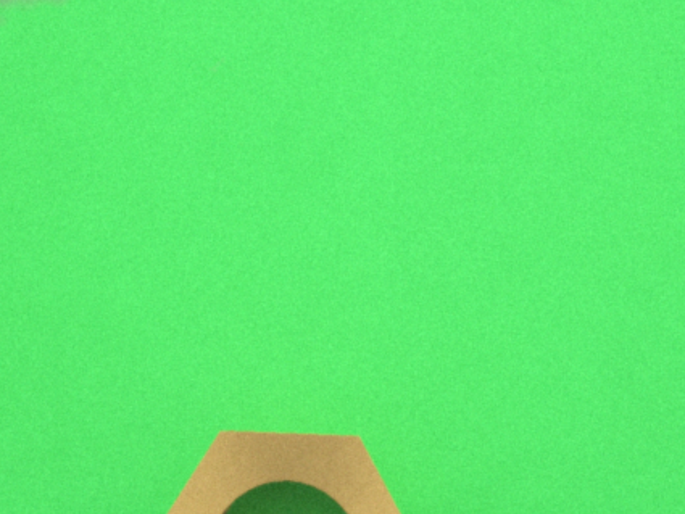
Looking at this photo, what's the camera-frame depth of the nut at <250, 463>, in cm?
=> 10.5 centimeters
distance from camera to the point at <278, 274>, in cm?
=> 13.4 centimeters
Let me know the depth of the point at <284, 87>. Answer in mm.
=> 144 millimeters
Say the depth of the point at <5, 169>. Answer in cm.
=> 13.6 centimeters
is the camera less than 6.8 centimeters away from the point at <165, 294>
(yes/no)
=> no
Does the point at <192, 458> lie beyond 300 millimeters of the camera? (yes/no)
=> no
